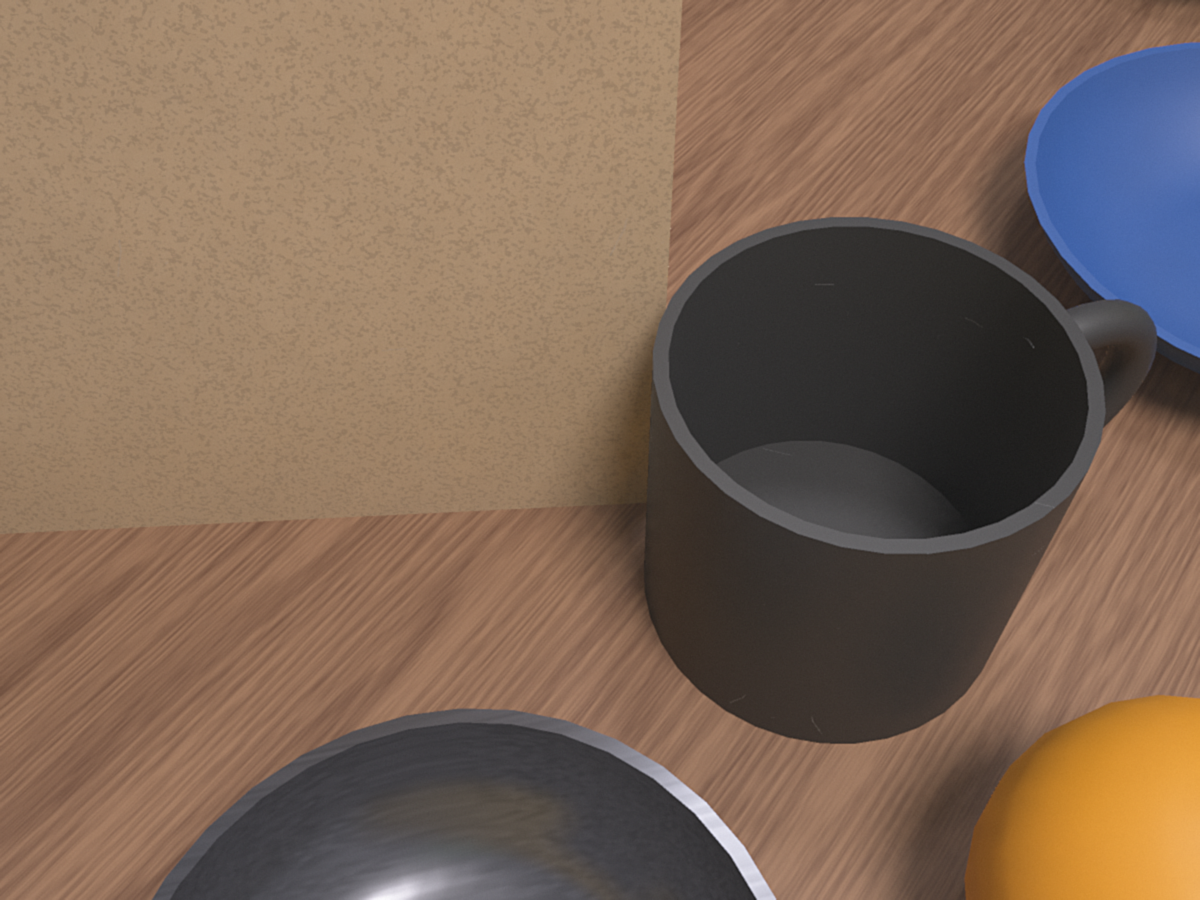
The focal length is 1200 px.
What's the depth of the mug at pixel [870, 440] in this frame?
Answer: 0.308 metres
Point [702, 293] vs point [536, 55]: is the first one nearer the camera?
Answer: No
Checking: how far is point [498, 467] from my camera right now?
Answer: 0.291 metres
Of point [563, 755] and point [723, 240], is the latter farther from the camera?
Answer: Yes
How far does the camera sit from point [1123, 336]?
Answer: 0.254 metres
